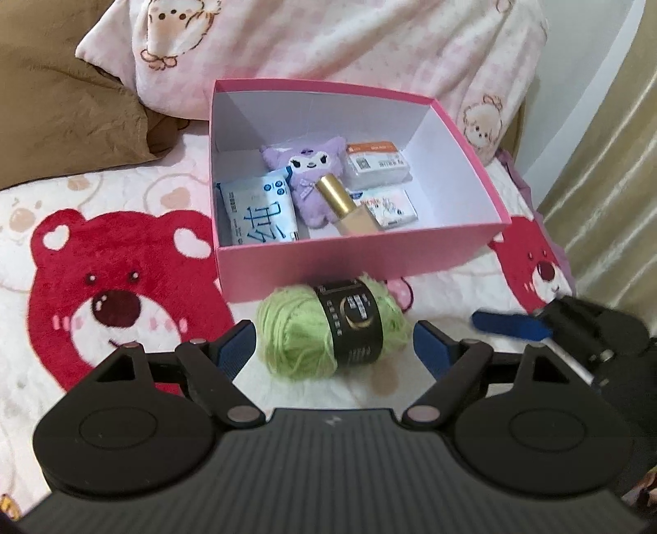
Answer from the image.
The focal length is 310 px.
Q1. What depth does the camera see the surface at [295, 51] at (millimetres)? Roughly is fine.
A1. 308

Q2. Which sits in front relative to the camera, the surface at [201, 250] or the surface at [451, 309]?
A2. surface at [201, 250]

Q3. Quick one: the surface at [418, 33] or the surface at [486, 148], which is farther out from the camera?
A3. surface at [486, 148]

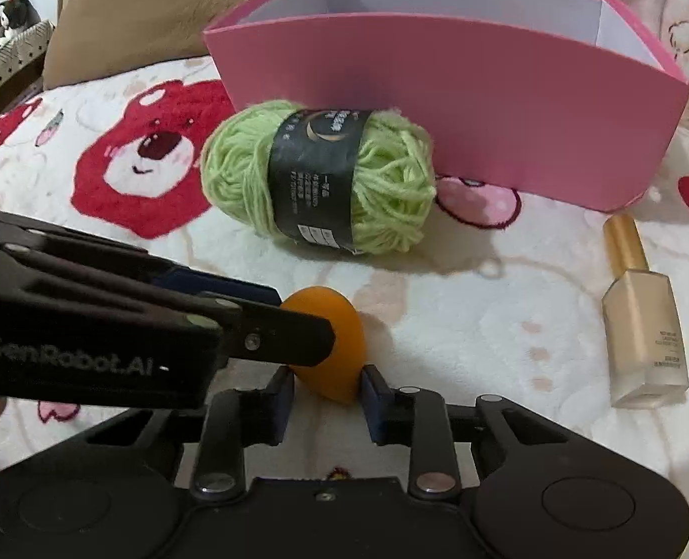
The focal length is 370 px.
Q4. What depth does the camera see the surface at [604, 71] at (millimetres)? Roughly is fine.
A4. 127

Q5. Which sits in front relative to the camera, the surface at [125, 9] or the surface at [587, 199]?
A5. surface at [587, 199]

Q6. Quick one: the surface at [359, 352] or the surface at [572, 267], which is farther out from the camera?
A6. surface at [572, 267]

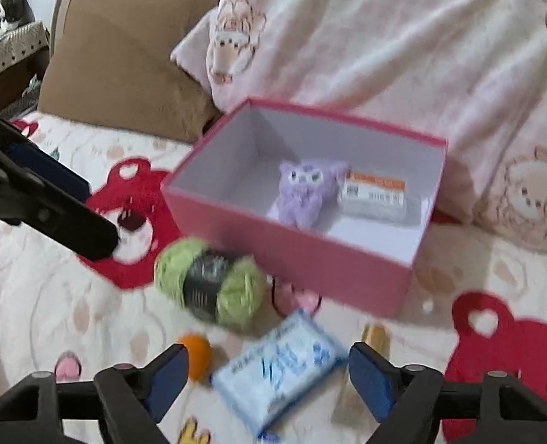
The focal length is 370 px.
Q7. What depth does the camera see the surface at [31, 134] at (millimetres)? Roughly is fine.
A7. 758

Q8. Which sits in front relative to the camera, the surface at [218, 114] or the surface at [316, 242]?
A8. surface at [316, 242]

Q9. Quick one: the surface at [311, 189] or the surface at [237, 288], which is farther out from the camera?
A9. surface at [311, 189]

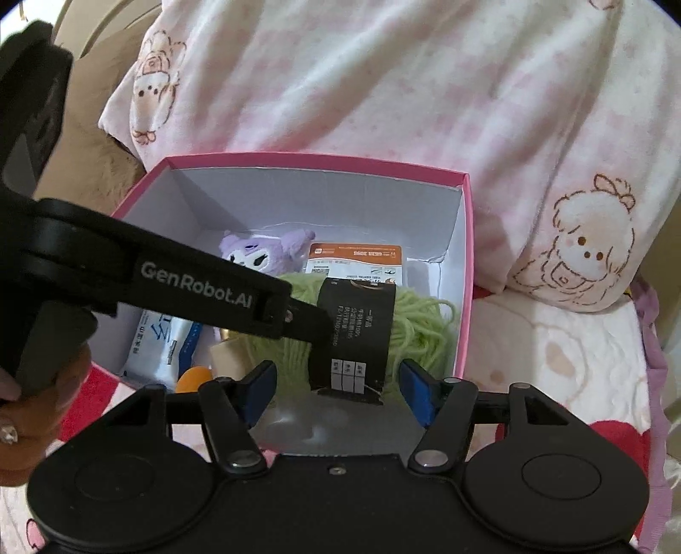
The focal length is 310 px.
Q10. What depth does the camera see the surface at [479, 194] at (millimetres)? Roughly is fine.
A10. 231

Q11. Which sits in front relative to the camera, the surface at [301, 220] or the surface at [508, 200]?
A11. surface at [508, 200]

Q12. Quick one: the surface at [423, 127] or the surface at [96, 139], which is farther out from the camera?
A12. surface at [96, 139]

